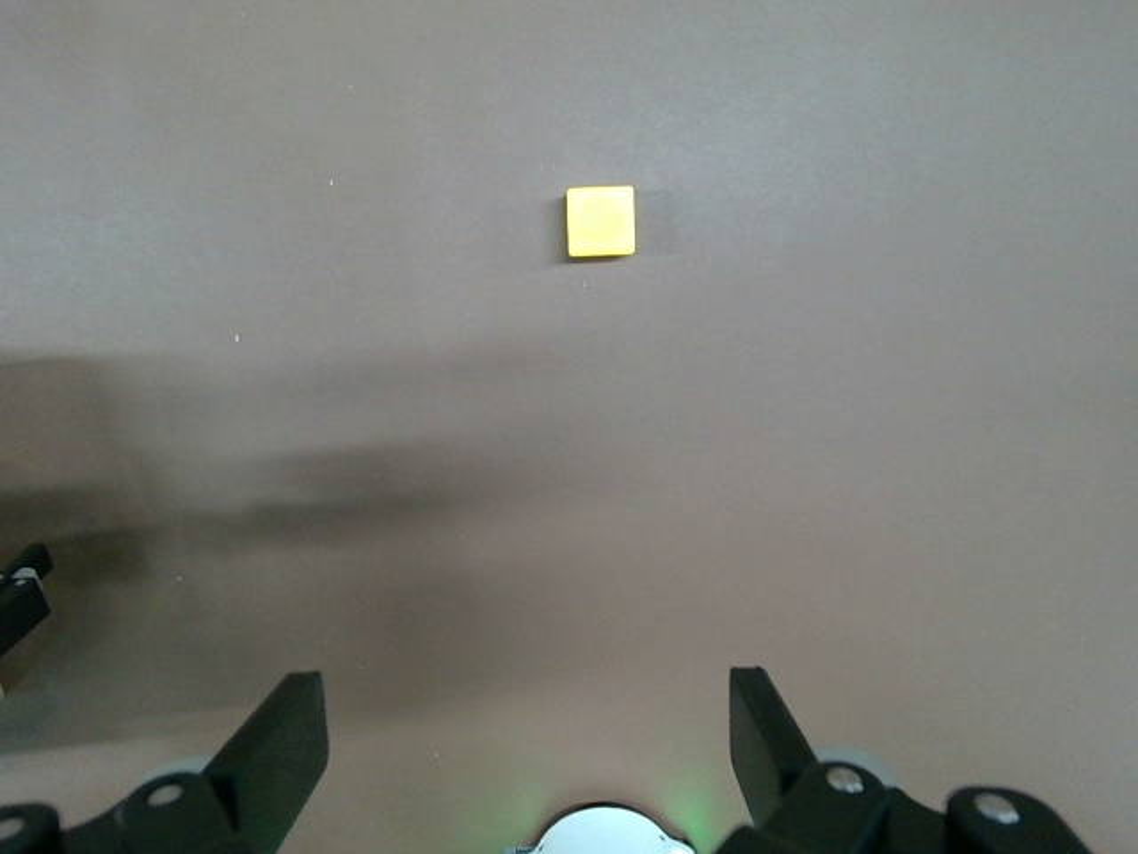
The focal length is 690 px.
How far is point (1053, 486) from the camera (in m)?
0.615
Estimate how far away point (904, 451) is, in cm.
60.8
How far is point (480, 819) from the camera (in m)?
0.710
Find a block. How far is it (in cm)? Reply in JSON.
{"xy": [600, 221], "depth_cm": 52.3}
